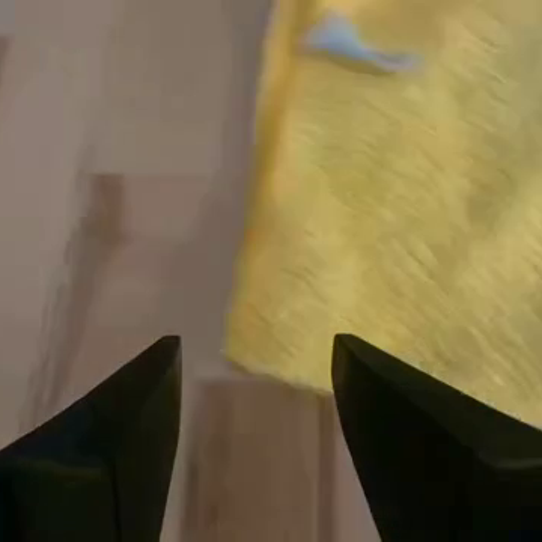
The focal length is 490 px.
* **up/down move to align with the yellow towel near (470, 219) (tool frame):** up by 0.8 inches
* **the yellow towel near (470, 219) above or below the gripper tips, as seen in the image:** above
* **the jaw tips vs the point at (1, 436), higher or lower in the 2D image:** higher
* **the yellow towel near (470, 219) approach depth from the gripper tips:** 1.7 inches
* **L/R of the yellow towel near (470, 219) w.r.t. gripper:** right
